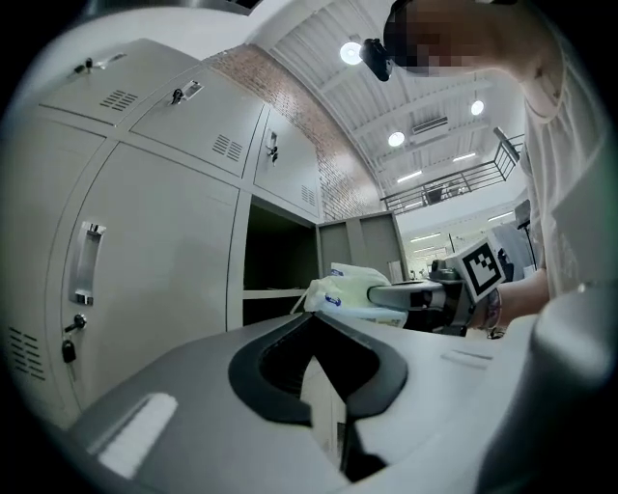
Input: Which is the far one, the spot at pixel [204, 197] or the spot at pixel [217, 140]?
Output: The spot at pixel [217, 140]
Input: What's farther from the viewpoint: the spot at pixel [325, 234] or the spot at pixel [433, 193]?
Output: The spot at pixel [433, 193]
Input: How far from the camera would you say the spot at pixel [224, 149] is?
Output: Roughly 27.1 cm
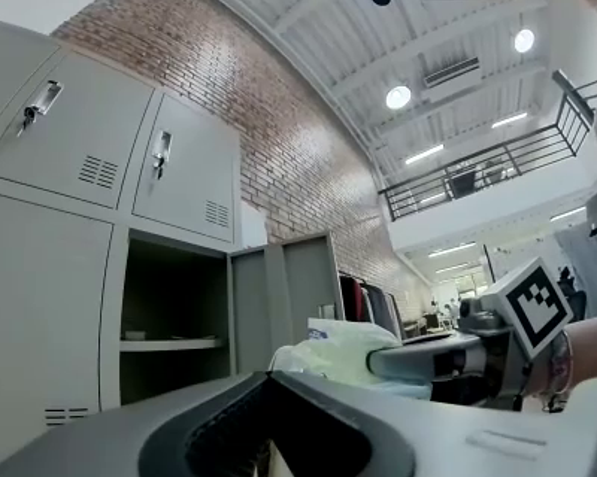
Input: Which is the far one, the spot at pixel [452, 218] or the spot at pixel [164, 227]?
Output: The spot at pixel [452, 218]
Input: What's farther from the viewpoint: the spot at pixel [370, 81] or the spot at pixel [332, 154]?
Output: The spot at pixel [370, 81]
Input: How far from the camera would you say the spot at pixel [320, 188] is?
Output: Roughly 240.6 cm
